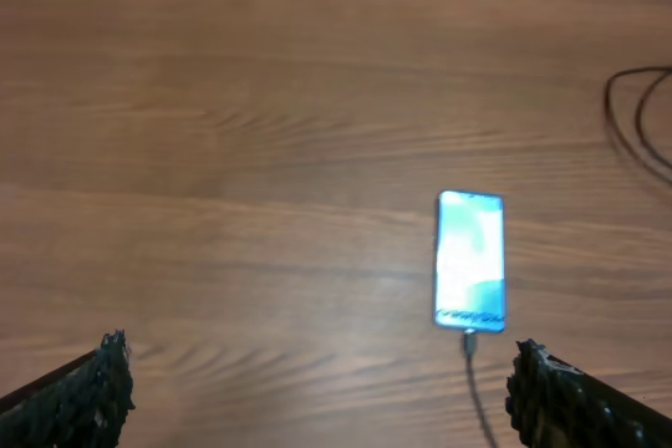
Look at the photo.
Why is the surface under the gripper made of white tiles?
It isn't; it's brown with a wood grain.

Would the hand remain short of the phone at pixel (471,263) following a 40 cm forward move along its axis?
No

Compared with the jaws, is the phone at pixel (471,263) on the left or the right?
right

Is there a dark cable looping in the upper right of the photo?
Yes, there is.

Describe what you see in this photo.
A phone with a bright, bluish lit screen lies on a brown wood-grain surface, with a dark cable running from its lower end. Another stretch of dark cable curves at the upper right. Two dark, textured gripper fingers reach in from the bottom corners, and the picture is slightly blurry.

